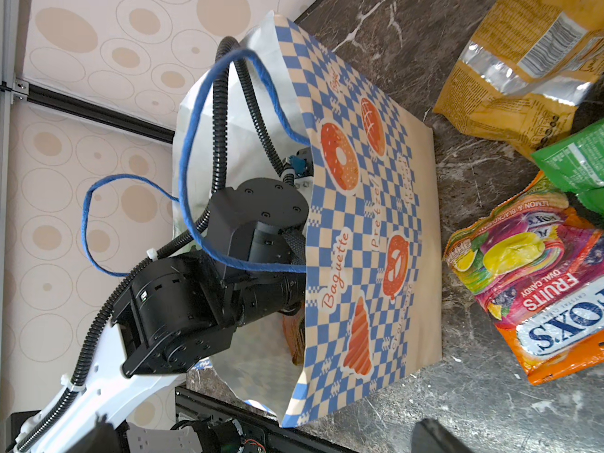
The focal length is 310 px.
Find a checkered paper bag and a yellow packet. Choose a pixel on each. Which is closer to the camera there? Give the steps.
Checkered paper bag: at (372, 313), depth ~ 24.5 cm
Yellow packet: at (548, 39), depth ~ 27.6 cm
Depths: 24.5 < 27.6
Answer: checkered paper bag
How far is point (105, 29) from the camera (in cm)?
62.0
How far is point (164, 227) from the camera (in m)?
0.955
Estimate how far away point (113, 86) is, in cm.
77.2
